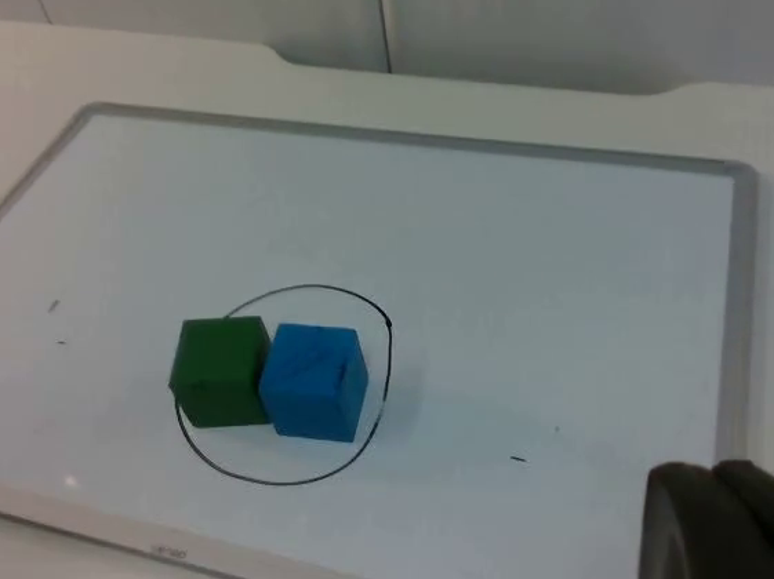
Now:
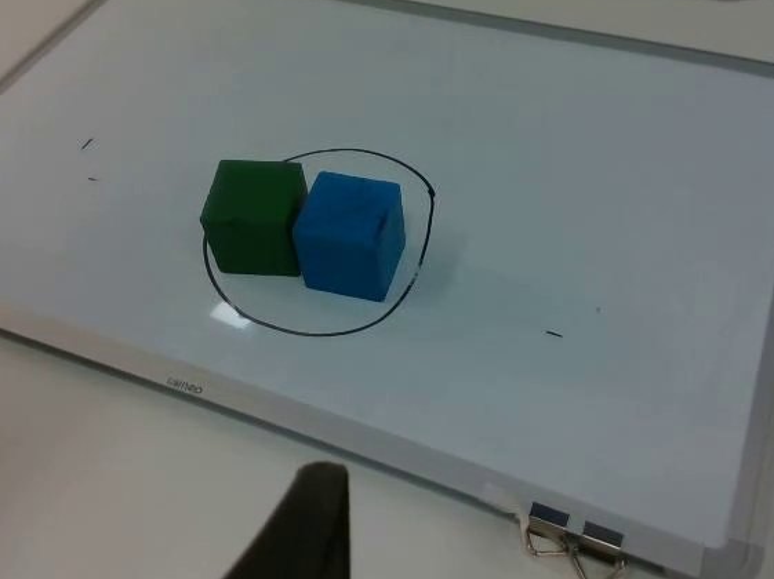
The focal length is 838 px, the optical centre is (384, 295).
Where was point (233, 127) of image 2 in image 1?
[194, 274]
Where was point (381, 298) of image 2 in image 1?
[350, 439]
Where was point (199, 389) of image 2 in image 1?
[182, 554]
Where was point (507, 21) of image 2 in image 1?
[443, 140]
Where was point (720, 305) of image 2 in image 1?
[671, 411]
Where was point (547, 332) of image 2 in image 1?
[511, 458]
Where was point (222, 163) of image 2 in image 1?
[186, 324]
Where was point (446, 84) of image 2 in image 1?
[392, 210]
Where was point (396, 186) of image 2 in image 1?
[352, 331]
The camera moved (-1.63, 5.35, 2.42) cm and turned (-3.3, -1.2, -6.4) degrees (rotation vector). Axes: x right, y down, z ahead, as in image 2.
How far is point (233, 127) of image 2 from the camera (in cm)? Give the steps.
Match in image 1: (194, 274)
Lens distortion: small
Corrected for the turn = (194, 274) rotated by (3.3, 1.2, 6.4) degrees = (218, 206)
Shift in y = 206 - 127 = 79 px
Pixels from centre = 206 - 295 = -89 px
Depth = (focal length × move down - pixels from centre × move ahead) / shift = (838 × 5.35 - (-89) × 2.42) / 79 = (4483.3 - (-215.38)) / 79 = 4698.68 / 79 = 59.5 cm
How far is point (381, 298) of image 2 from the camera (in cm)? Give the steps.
Match in image 1: (350, 439)
Lens distortion: small
Corrected for the turn = (350, 439) rotated by (3.3, 1.2, 6.4) degrees = (355, 386)
Shift in y = 386 - 298 = 88 px
Pixels from centre = 386 - 295 = 91 px
Depth = (focal length × move down - pixels from centre × move ahead) / shift = (838 × 5.35 - 91 × 2.42) / 88 = (4483.3 - 220.22) / 88 = 4263.08 / 88 = 48.4 cm
